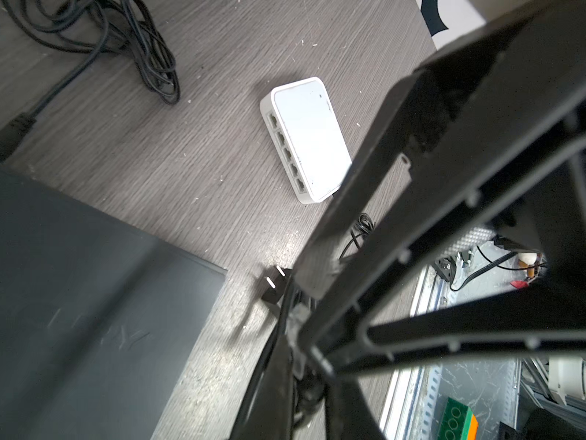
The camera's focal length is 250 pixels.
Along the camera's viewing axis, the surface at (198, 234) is 19.3 centimetres out.
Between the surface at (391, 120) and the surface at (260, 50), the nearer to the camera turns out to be the surface at (391, 120).
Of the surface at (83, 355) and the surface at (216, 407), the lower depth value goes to the surface at (83, 355).
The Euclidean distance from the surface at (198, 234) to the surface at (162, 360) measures 7.9 centimetres.
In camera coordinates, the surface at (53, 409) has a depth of 13.0 centimetres.
